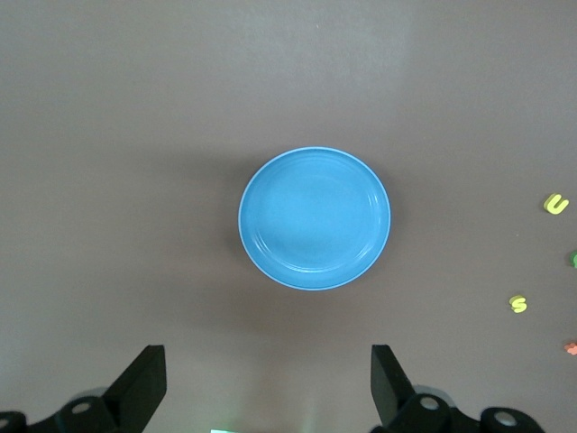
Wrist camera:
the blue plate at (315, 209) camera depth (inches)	18.4
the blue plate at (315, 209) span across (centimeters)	19.5
